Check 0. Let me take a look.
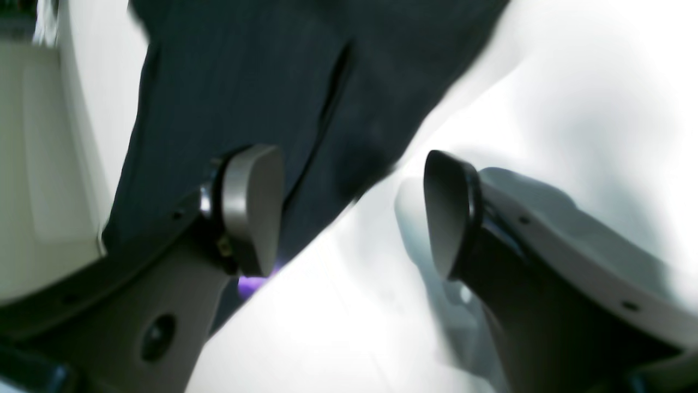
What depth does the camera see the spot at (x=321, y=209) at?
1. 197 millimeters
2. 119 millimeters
1
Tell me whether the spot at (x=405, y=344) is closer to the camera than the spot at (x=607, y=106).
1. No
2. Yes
1
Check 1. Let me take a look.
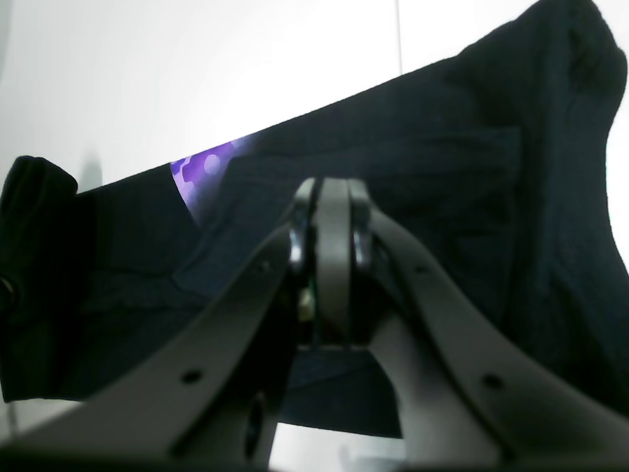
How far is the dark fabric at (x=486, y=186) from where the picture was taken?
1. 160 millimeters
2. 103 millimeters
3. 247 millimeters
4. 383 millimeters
1
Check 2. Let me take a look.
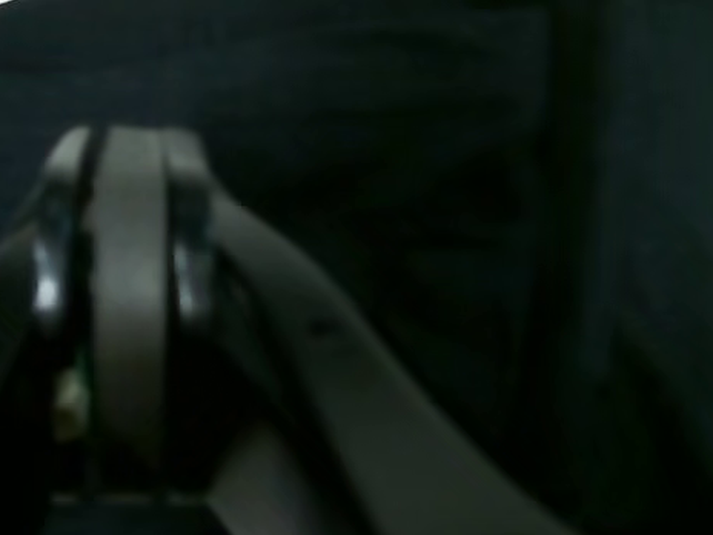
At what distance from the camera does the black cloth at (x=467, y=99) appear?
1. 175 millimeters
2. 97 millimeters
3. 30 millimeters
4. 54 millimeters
1
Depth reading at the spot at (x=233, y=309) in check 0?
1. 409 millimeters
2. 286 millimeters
2
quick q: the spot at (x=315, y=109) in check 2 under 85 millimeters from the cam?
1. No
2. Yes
1
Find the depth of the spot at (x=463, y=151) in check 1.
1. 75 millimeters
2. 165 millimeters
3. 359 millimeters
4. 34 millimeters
2
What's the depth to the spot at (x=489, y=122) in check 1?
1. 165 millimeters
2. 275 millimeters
1
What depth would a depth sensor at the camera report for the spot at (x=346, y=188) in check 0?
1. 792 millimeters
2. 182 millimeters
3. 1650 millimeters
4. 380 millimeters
2
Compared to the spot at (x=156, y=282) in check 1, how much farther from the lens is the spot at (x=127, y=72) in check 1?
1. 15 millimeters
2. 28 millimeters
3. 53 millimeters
3
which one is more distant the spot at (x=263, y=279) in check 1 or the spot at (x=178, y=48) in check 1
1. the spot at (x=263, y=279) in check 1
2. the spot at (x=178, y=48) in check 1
2
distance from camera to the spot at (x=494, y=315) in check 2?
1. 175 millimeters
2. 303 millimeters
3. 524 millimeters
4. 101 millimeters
1
